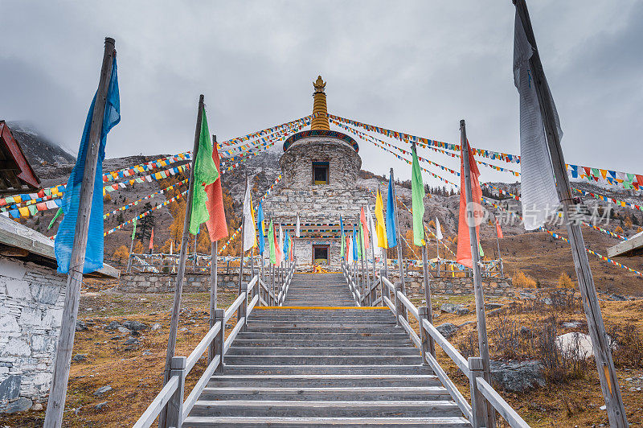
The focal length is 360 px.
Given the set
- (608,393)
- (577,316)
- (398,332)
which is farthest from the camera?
(577,316)

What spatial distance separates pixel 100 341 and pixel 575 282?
3542 cm

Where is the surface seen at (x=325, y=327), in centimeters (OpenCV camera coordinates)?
(10, 246, 780)

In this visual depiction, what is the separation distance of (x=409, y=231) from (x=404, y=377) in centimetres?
5302

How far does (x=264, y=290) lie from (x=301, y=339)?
370 cm

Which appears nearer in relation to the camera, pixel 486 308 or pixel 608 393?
pixel 608 393

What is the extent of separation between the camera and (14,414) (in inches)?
217

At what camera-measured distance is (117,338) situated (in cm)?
1073

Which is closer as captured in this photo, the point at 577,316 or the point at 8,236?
the point at 8,236

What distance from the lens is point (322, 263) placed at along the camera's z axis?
23828 millimetres

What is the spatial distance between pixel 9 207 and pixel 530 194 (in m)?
11.1

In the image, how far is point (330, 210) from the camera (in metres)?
24.0

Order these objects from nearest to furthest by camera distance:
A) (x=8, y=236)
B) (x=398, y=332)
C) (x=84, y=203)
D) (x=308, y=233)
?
1. (x=84, y=203)
2. (x=8, y=236)
3. (x=398, y=332)
4. (x=308, y=233)

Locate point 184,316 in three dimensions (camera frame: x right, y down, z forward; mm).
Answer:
(-5063, 3786, 13227)

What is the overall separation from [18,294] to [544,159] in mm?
7556

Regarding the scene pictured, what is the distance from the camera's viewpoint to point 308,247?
2378 centimetres

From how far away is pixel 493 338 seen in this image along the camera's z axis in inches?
372

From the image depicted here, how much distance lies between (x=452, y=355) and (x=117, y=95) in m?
5.33

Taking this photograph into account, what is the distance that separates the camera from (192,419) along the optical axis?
4.56 metres

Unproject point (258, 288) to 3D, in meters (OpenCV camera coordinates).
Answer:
(-1.65, 1.94, 9.34)

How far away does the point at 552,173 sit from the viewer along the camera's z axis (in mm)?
3398

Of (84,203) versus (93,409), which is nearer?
(84,203)

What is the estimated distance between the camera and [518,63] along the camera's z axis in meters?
3.65
